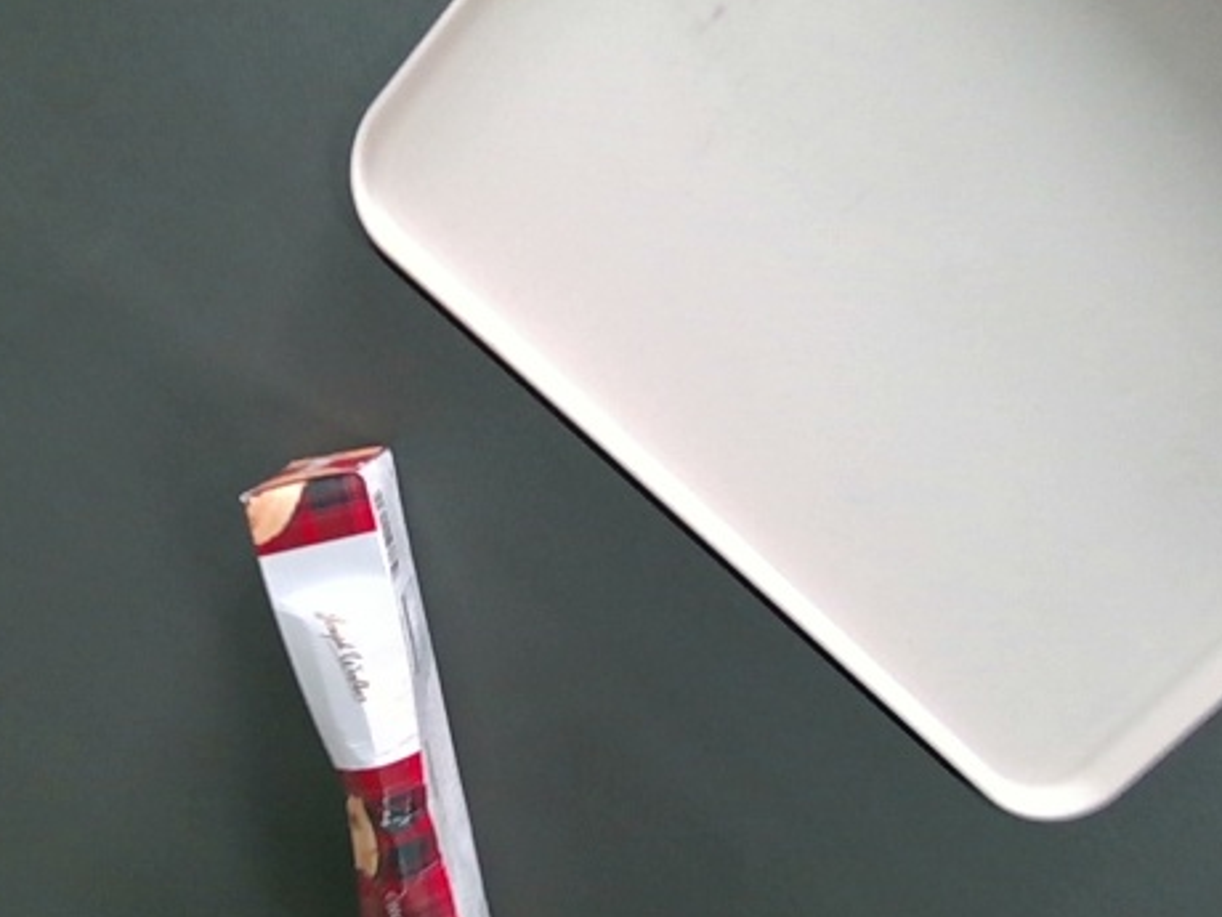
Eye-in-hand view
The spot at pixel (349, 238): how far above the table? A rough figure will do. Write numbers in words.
zero centimetres
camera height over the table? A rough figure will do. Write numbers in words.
forty-one centimetres
